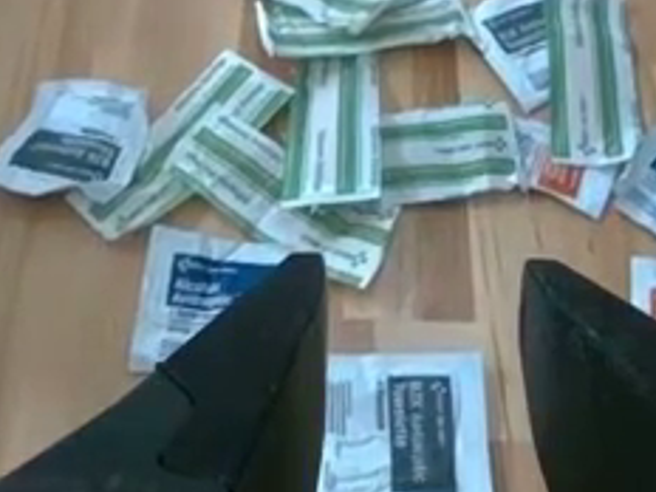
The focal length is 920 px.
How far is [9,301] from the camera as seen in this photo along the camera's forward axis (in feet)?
1.025

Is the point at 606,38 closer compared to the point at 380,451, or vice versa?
the point at 380,451

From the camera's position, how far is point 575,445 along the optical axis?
0.292ft

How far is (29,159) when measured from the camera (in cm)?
33.1

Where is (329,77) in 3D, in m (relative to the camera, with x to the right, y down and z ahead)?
(0.001, -0.066, 0.352)

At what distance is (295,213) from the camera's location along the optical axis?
0.323 metres

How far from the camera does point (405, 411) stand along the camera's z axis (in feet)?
0.959

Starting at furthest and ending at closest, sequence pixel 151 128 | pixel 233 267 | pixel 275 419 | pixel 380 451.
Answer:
1. pixel 151 128
2. pixel 233 267
3. pixel 380 451
4. pixel 275 419

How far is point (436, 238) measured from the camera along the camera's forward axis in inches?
12.70

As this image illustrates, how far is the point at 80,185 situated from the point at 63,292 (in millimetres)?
40

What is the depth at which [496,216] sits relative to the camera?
0.327 meters

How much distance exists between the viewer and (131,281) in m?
0.316

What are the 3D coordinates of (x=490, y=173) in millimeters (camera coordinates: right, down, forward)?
(59, -27, 332)

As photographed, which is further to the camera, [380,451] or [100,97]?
[100,97]

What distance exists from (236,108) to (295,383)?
10.75 inches

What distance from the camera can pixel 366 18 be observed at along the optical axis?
364mm

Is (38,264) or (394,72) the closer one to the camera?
(38,264)

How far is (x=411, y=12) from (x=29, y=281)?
0.593 ft

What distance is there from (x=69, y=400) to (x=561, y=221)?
176mm

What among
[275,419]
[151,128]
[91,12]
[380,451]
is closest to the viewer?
[275,419]

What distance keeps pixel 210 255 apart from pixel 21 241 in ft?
0.219

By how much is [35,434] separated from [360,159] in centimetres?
14.0

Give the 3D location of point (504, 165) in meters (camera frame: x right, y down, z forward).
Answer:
(0.065, -0.030, 0.334)
